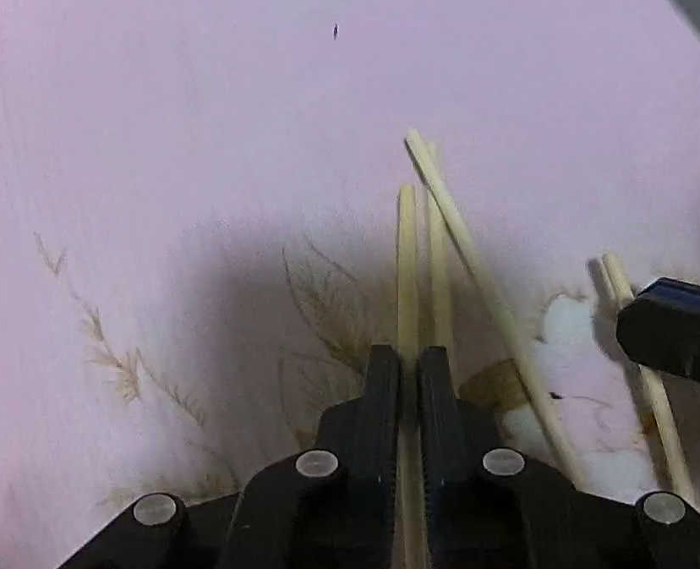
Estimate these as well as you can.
Is the point at 156,368 less than 10 in away from where the picture was taken?
(A) No
(B) Yes

(B)

How far from the camera would you say the point at 56,314 is?
(A) 2.8 in
(B) 1.5 in
(C) 0.8 in
(D) 5.2 in

(D)

Of the point at 259,434 and the point at 448,553, which lies nearer to the camera?
(A) the point at 448,553
(B) the point at 259,434

(A)

How far back from the lens is the point at 248,100?
(A) 3.1 in
(B) 6.0 in

(B)

Estimate depth: the point at 217,274.
(A) 1.3 in
(B) 2.7 in
(C) 5.5 in

(C)

Is the point at 683,408 less than 10 in out from the lens?
(A) No
(B) Yes

(B)

What is the direct line distance between the point at 248,100 and the point at 217,274?
(A) 2.2 in
(B) 4.5 in

(A)

